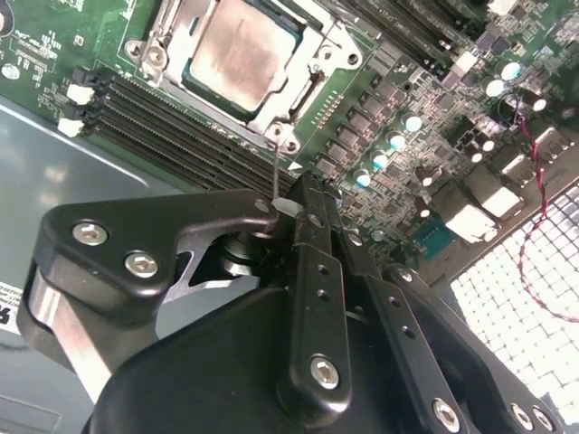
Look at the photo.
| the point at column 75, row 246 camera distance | 7 cm |
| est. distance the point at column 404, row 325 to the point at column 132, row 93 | 18 cm |
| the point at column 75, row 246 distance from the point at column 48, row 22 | 17 cm |
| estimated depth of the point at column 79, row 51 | 18 cm |
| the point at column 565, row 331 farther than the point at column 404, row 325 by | 6 cm |
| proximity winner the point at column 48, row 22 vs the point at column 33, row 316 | the point at column 33, row 316 |
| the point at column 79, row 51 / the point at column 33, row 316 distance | 16 cm |
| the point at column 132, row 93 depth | 19 cm |
